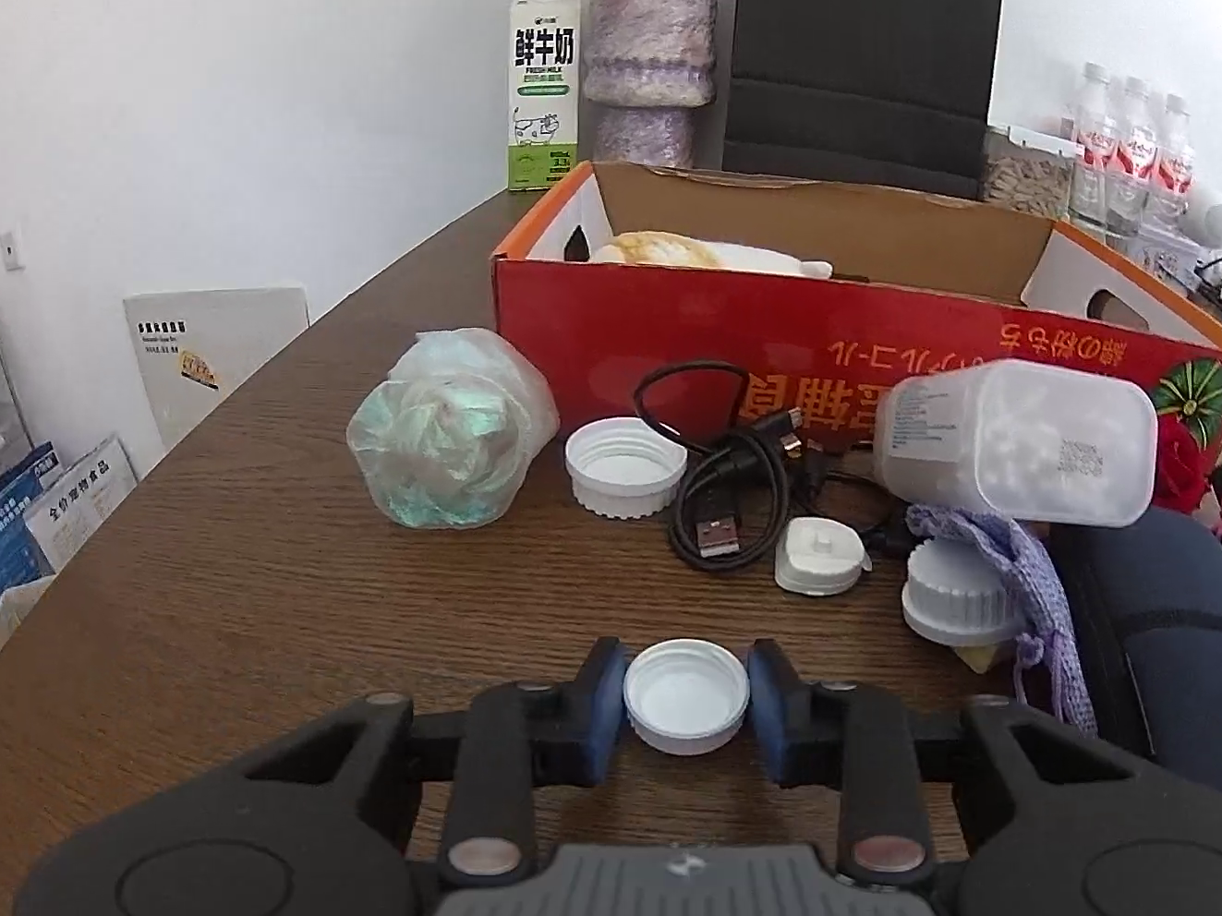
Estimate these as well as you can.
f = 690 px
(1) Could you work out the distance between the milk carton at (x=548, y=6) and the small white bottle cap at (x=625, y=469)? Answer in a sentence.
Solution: It's about 60.0 centimetres.
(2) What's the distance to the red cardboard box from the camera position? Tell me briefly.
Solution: About 22.8 centimetres.
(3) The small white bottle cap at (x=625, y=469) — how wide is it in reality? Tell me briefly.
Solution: Approximately 3.9 centimetres.
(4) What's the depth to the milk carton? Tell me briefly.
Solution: Looks like 56.8 centimetres.
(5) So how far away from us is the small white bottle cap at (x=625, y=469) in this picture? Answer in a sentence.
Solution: It's roughly 22.8 centimetres from the lens.
